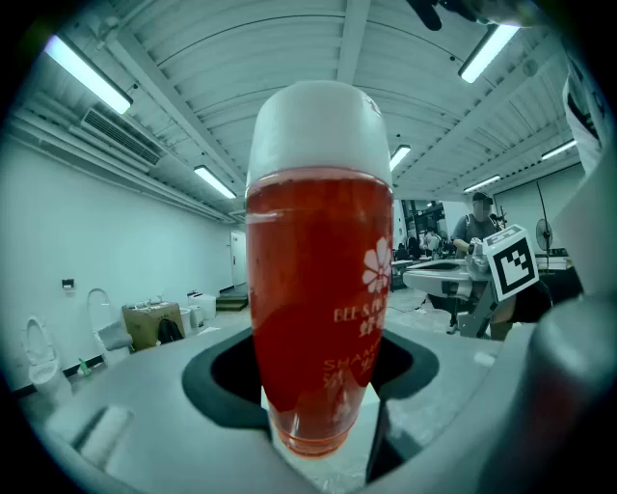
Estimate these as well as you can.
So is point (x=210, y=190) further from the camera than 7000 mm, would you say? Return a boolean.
False
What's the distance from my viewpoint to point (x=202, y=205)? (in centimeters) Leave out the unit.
281.8
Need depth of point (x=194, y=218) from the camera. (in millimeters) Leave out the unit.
2976
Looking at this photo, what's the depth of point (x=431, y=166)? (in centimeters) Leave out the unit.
241.8
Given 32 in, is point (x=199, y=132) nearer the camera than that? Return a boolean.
False
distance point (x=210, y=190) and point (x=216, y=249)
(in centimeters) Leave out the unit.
178.5
